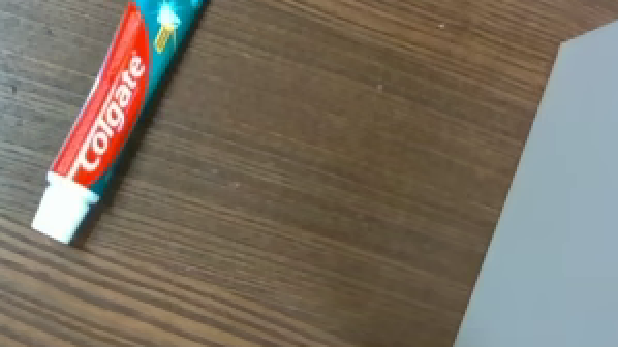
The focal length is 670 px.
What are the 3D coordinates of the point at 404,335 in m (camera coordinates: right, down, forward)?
(0.038, 0.068, 0.288)

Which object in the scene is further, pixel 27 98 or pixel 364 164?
pixel 364 164

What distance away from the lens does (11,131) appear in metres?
0.252

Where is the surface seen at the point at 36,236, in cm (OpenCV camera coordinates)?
(-10.8, 2.4, 25.1)

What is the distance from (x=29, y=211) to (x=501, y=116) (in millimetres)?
200

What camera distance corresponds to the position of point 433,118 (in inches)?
11.75

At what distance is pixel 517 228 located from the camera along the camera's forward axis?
287 mm

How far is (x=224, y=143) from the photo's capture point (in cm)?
27.4

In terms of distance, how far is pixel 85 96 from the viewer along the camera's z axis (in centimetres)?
26.1

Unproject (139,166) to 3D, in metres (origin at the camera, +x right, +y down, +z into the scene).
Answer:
(-0.068, -0.003, 0.264)

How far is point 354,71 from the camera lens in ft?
0.954

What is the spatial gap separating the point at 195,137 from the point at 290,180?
0.043 m

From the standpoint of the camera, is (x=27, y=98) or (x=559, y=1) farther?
(x=559, y=1)

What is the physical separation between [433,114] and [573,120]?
0.051 meters

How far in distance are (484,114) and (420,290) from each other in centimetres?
7.9

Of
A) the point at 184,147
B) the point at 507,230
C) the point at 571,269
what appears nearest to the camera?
the point at 571,269

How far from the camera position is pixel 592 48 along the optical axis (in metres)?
0.292

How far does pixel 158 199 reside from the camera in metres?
0.265

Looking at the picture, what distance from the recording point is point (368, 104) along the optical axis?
0.292 metres

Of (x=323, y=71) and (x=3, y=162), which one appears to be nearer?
(x=3, y=162)

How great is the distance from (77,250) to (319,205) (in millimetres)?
100

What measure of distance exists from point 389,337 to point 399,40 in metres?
0.124

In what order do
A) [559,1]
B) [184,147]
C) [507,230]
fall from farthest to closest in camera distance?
[559,1] > [507,230] > [184,147]
